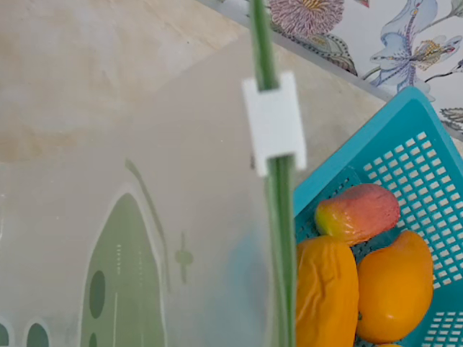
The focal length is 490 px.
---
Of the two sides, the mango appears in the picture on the right.
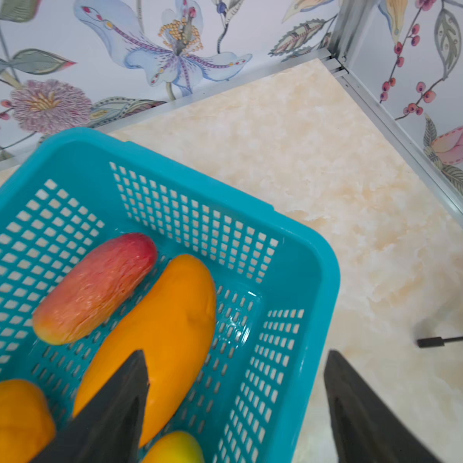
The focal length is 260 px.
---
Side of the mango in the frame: left.
